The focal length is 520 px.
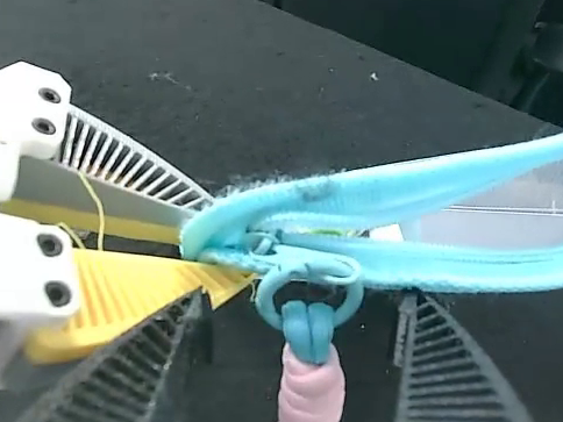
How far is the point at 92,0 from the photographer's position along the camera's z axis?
0.503 m

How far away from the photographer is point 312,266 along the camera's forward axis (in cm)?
13.8

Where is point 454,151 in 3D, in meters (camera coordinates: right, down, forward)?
(0.123, -0.042, 0.379)

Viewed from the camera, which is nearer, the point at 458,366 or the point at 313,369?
the point at 458,366

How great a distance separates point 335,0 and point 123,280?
65.6cm

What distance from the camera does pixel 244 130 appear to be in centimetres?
37.3

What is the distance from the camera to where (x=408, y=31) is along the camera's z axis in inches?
26.76

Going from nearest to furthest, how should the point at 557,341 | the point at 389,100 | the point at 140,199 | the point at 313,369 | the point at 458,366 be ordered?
the point at 458,366
the point at 313,369
the point at 140,199
the point at 557,341
the point at 389,100

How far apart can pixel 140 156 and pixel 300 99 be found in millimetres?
249

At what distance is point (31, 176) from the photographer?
0.480 ft

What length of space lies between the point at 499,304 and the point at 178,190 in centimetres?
18.4

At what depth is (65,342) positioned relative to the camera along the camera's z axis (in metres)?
0.114

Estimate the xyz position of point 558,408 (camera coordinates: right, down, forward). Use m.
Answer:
(0.125, 0.089, 0.241)

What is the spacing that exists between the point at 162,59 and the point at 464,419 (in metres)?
0.406

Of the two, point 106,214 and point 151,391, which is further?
point 106,214

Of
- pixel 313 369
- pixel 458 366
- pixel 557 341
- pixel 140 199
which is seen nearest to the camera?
pixel 458 366

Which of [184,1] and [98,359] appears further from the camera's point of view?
[184,1]

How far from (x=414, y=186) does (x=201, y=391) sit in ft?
0.445

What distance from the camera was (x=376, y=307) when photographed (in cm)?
26.9

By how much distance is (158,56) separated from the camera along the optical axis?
17.23 inches

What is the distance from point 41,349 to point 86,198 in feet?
0.203

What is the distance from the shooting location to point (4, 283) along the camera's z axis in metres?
0.103

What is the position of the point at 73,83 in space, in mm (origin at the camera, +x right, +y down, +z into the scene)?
(-157, -97, 395)
